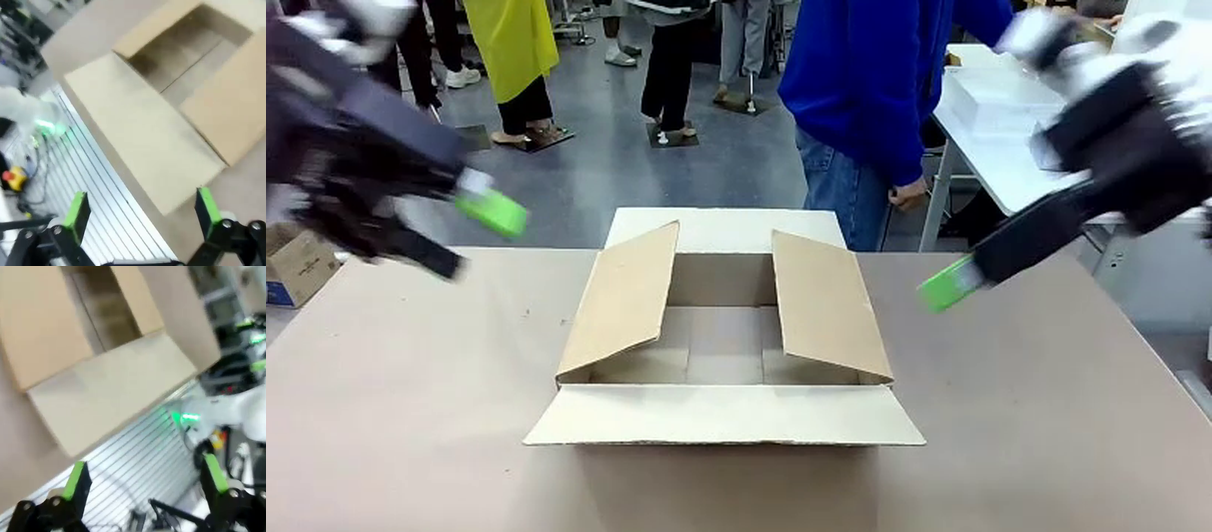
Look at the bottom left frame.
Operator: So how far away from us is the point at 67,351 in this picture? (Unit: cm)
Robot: 30.6 cm.
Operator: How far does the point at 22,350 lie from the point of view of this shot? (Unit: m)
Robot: 0.276 m.
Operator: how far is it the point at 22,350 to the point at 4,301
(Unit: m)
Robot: 0.092 m.
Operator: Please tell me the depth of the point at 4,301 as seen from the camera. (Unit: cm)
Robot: 25.6 cm.
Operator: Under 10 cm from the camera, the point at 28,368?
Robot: No.
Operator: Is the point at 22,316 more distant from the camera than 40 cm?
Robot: No.
